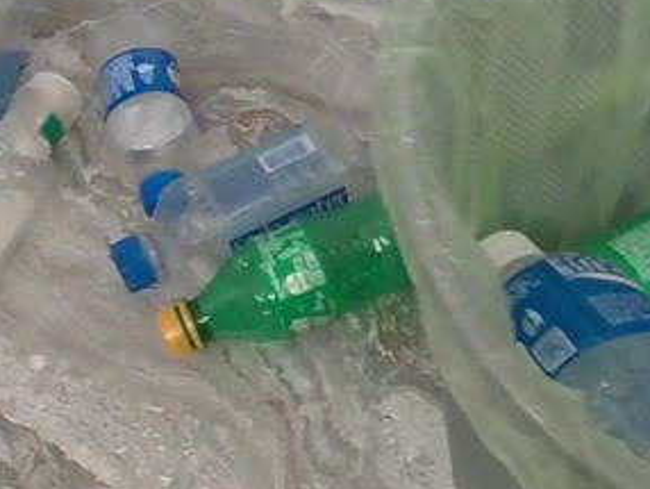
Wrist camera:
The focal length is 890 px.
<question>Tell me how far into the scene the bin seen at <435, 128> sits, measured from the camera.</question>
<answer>Along the camera's viewing axis, the bin seen at <435, 128> is 23.9 centimetres out.</answer>
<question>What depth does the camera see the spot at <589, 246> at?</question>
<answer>Measured from the camera, the spot at <589, 246> is 40.2 centimetres away.</answer>
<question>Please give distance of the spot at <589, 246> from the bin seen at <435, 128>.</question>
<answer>The straight-line distance between the spot at <589, 246> and the bin seen at <435, 128> is 18.8 centimetres.</answer>
